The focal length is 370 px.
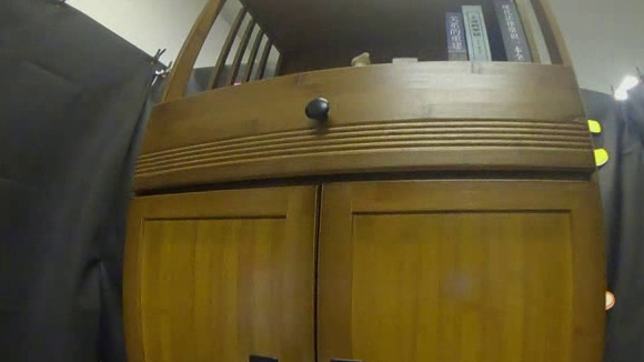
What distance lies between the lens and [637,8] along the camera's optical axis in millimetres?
940

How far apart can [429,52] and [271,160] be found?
22.96 inches

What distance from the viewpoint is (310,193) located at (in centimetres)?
35.9

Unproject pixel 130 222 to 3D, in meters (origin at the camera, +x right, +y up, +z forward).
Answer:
(-0.259, -0.049, 0.432)

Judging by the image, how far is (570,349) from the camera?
0.225 meters

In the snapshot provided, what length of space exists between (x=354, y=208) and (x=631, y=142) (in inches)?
51.54

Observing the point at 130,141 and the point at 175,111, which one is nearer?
the point at 175,111

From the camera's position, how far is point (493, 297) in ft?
0.879

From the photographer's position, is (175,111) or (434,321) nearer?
(434,321)

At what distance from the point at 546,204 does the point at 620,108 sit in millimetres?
1362

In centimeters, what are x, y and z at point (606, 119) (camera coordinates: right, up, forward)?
(110.2, 34.7, 109.9)

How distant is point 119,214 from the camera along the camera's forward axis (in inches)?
43.96

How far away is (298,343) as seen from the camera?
31.4 cm

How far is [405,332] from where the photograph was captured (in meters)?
0.284

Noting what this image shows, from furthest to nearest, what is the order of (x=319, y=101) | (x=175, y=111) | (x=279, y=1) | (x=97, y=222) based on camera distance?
(x=97, y=222) > (x=279, y=1) > (x=175, y=111) > (x=319, y=101)

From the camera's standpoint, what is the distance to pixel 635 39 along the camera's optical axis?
1094mm

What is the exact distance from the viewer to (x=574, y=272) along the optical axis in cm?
24.7

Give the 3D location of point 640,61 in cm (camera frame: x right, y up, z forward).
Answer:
(133.3, 71.7, 106.3)

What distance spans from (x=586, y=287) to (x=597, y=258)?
0.032m

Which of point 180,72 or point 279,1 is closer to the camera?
point 180,72

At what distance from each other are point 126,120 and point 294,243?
1.156m

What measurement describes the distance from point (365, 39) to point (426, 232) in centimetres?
70.0

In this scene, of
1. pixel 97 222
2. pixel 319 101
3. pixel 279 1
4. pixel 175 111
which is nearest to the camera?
pixel 319 101
